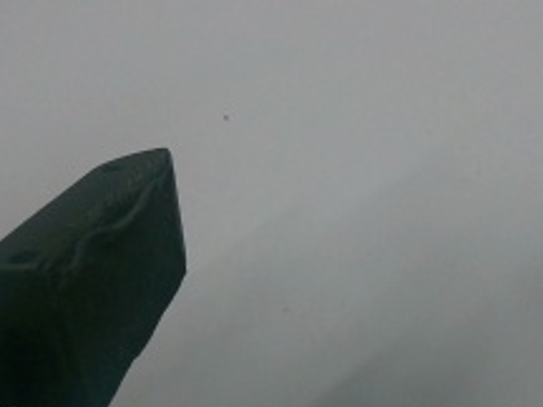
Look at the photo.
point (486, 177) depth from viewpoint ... 15.3 cm
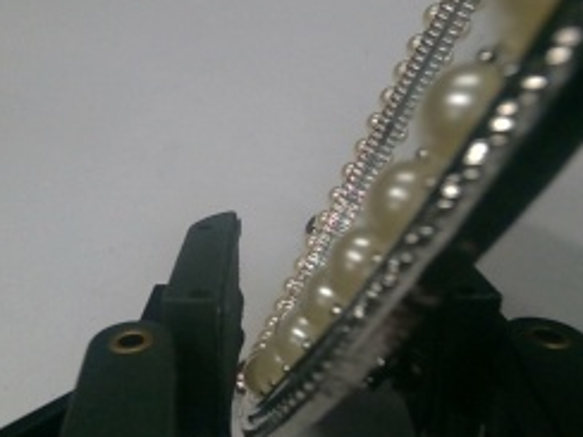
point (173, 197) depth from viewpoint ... 19.9 cm
